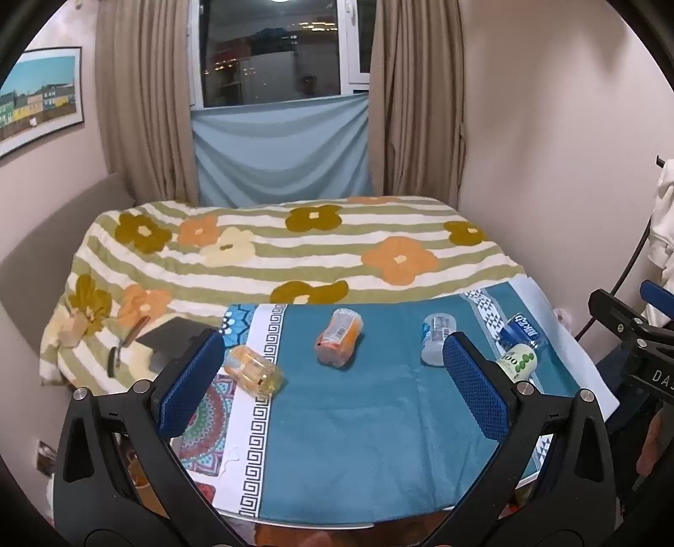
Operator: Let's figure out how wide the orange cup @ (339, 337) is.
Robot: ~5.6 centimeters
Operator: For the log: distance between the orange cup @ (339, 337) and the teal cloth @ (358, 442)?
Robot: ~16.5 centimeters
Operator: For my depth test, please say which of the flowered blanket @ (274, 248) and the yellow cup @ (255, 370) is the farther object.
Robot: the flowered blanket
